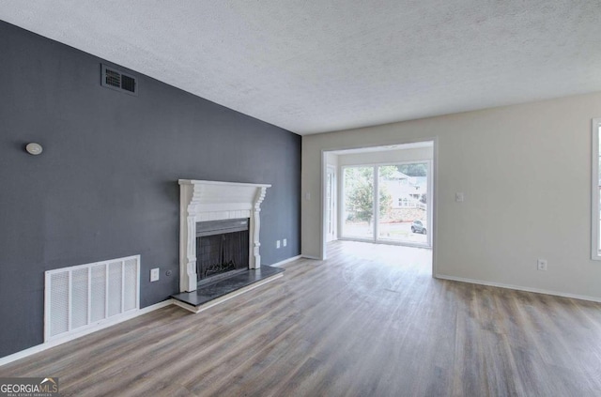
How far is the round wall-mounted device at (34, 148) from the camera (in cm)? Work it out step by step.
Edge pixels: (24, 148), (43, 148)
Real span ≈ 14.6 cm
Span in the image = 43 - 24 = 19 px
Focal length ≈ 260 px
Distance from the camera = focal length * real span / span in the image = 260 * 14.6 / 19 = 199.8 cm
